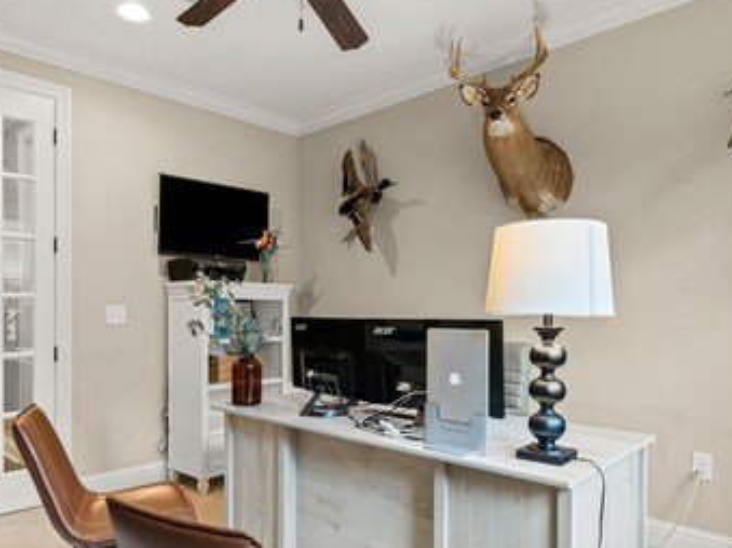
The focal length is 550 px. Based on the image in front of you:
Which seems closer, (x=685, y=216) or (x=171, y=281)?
(x=685, y=216)

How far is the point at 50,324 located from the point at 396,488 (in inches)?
96.3

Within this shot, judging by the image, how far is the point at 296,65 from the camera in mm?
3662

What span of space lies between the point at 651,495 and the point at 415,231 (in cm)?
209

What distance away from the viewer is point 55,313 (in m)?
3.25

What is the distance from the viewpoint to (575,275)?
161 cm

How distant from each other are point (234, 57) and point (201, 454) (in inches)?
99.3

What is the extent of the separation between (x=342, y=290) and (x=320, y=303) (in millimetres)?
267

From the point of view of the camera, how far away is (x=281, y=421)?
6.96 feet

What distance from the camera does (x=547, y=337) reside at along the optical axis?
174cm

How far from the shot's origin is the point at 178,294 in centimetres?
368

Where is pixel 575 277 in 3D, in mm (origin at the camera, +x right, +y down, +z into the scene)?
(601, 15, 1609)

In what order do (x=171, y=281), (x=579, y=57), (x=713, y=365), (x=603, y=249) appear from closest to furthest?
(x=603, y=249)
(x=713, y=365)
(x=579, y=57)
(x=171, y=281)

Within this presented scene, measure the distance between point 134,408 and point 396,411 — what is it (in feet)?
6.99

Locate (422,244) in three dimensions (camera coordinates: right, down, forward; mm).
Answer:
(378, -187, 3809)

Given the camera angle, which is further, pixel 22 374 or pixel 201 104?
pixel 201 104

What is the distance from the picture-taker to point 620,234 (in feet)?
9.59

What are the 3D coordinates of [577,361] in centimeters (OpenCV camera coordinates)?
(115, 49, 303)

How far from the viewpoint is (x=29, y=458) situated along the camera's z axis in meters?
1.59

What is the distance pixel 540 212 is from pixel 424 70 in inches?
51.0

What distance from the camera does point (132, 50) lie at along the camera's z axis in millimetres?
3404

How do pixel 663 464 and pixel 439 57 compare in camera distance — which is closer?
pixel 663 464

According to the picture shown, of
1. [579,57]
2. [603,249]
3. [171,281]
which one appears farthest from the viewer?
[171,281]
